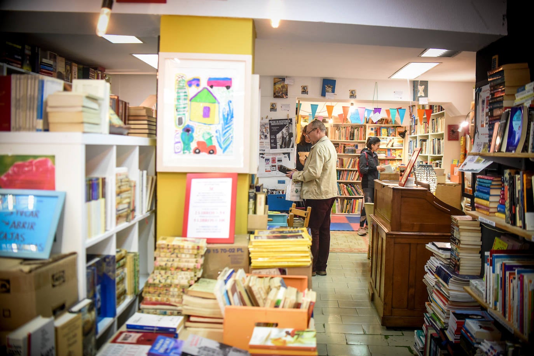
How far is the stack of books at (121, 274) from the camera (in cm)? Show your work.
Opposite edges: (120, 249), (120, 304)
Physical size ≈ 33.9 cm
Apparent size = 304 − 249 = 55 px
Focal length ≈ 350 px
Distance from the camera = focal length × physical size / apparent size = 350 × 33.9 / 55 = 215.7 cm
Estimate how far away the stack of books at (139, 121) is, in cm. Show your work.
Opposite edges: (142, 106), (142, 136)
Physical size ≈ 21.9 cm
Apparent size = 136 − 106 = 30 px
Distance from the camera = focal length × physical size / apparent size = 350 × 21.9 / 30 = 255.5 cm
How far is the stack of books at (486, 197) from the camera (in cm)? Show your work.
Opposite edges: (488, 175), (488, 215)
Physical size ≈ 24.5 cm
Apparent size = 215 − 175 = 40 px
Distance from the camera = focal length × physical size / apparent size = 350 × 24.5 / 40 = 214.4 cm
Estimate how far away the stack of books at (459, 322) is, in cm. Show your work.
Opposite edges: (447, 336), (486, 312)
Physical size ≈ 31.2 cm
Apparent size = √((486 − 447)² + (336 − 312)²) = 46 px
Distance from the camera = focal length × physical size / apparent size = 350 × 31.2 / 46 = 237.4 cm
